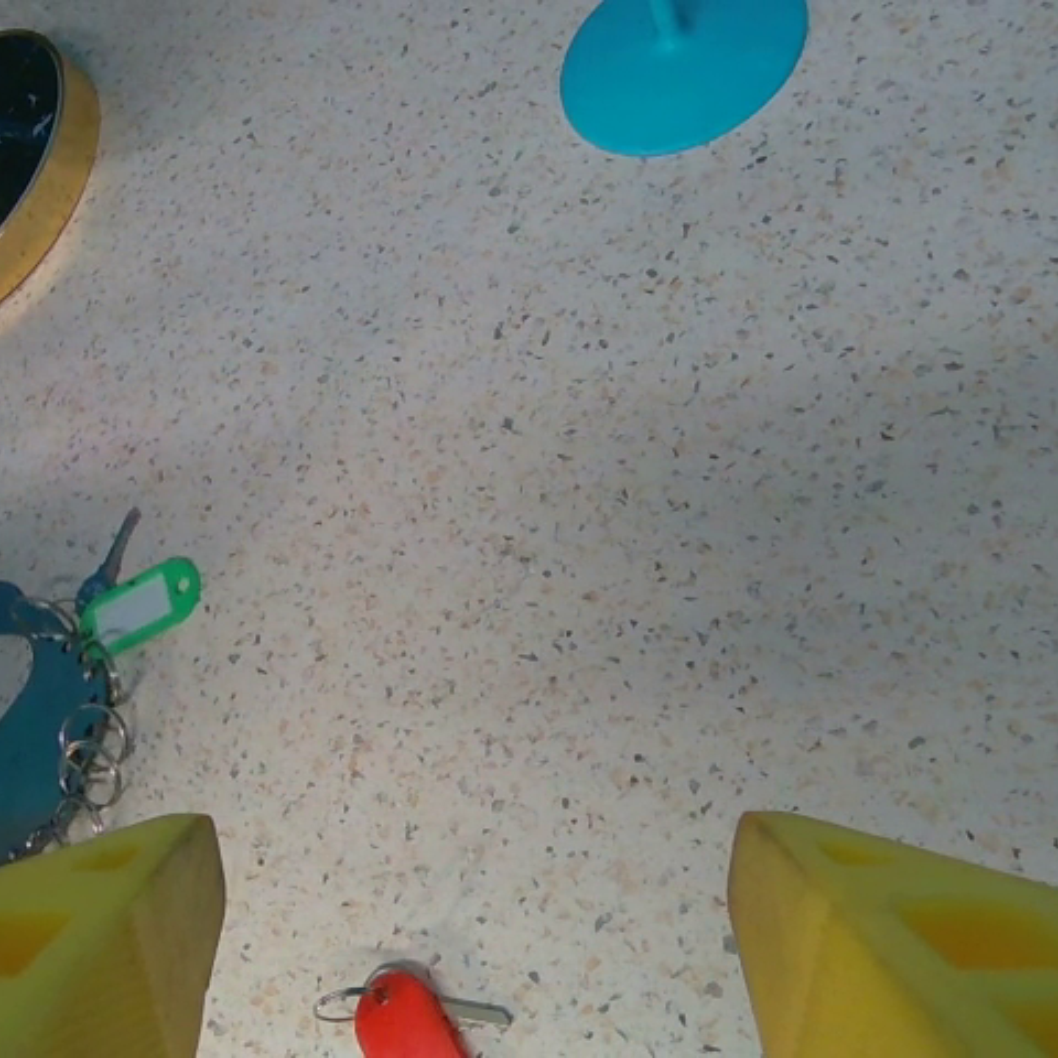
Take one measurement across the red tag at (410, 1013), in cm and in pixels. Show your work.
True size ≈ 2.2 cm
Opposite edges: (355, 1013), (444, 1013)
Apparent size = 444 - 355 = 89 px
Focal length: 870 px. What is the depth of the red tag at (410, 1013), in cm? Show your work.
Distance from the camera = focal length × true size / apparent size = 870 × 2.2 / 89 = 21.5 cm
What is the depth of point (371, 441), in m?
0.27
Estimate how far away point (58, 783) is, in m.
0.28
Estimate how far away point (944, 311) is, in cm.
20.8
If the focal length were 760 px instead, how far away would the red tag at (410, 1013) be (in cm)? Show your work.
Distance from the camera = focal length × true size / apparent size = 760 × 2.2 / 89 = 18.8 cm
